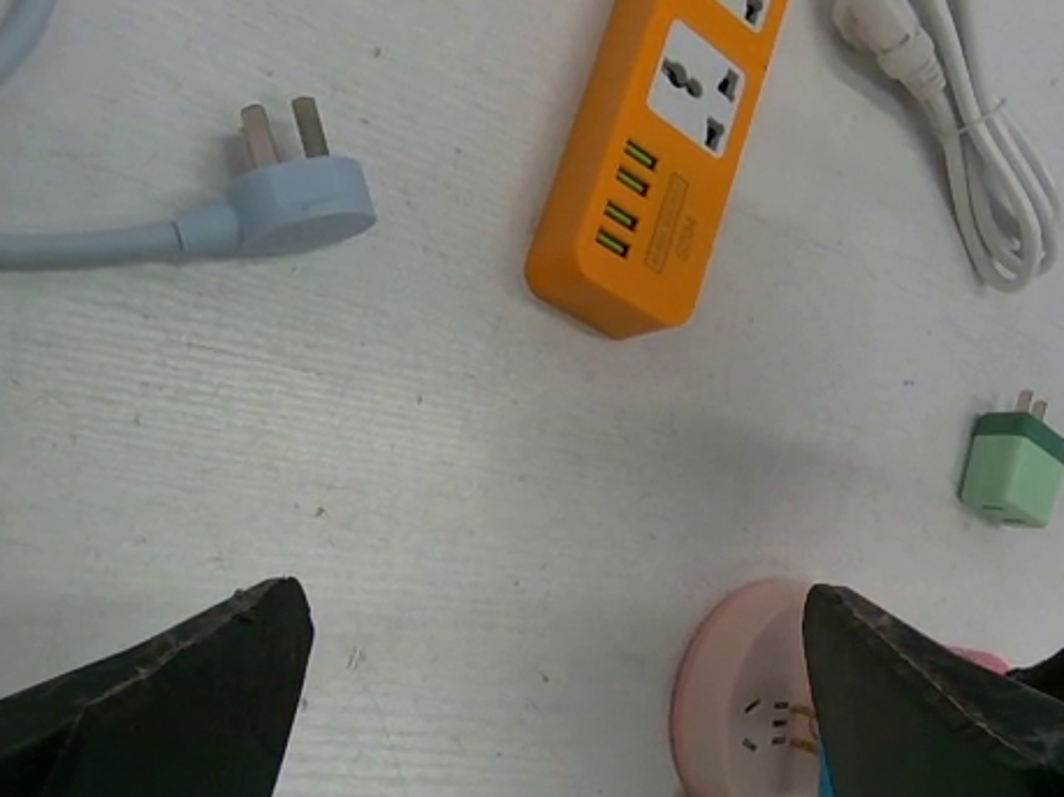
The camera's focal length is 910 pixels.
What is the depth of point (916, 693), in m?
0.10
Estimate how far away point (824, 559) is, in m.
0.38
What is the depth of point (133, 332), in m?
0.24
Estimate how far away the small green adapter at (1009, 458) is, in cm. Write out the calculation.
Real size: about 4.6 cm
Opposite edges: (968, 449), (1063, 471)
Size in the image = sqrt((1063 - 968)^2 + (471 - 449)^2) = 98 px
Depth = focal length * real size / size in the image = 910 * 4.6 / 98 = 42.7 cm
